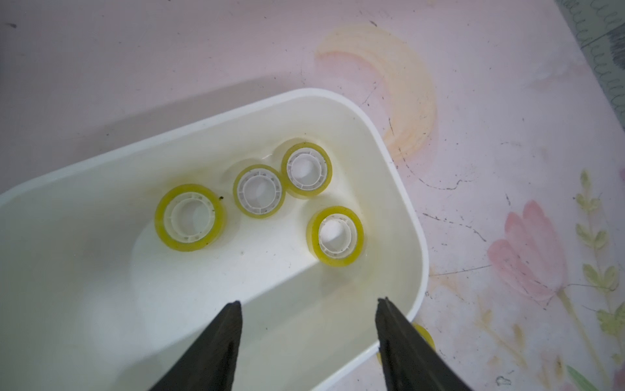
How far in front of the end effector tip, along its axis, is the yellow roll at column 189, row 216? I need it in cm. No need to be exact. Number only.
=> 9
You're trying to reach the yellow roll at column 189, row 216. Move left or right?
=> left
